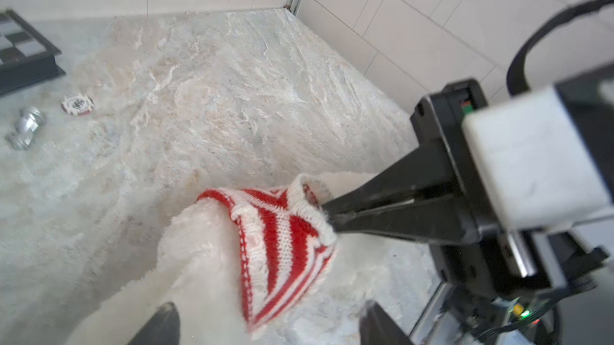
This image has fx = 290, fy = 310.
Which way should the camera pan to push the teddy bear further from the centre of the view, right or left?
A: right
B: left
-> A
With pixel columns counted from the left edge, is the teddy bear's column minus the centre column positive or negative?
A: positive
B: negative
-> B
